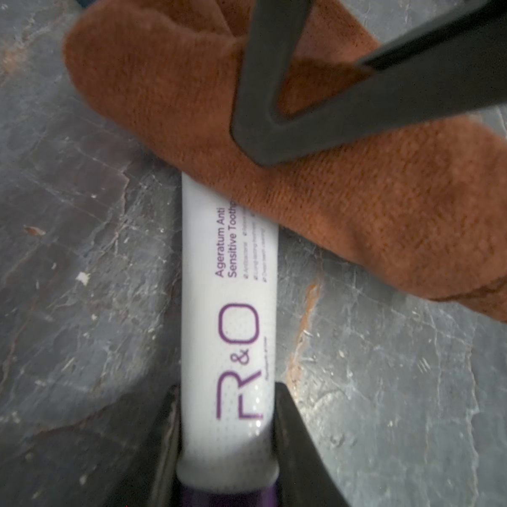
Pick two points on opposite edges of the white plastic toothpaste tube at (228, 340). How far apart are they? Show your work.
True size ≈ 2.7 cm
Edge pixels: (181, 340), (274, 340)
Apparent size = 274 − 181 = 93 px
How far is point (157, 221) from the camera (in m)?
0.117
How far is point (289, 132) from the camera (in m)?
0.074
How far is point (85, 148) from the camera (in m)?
0.120
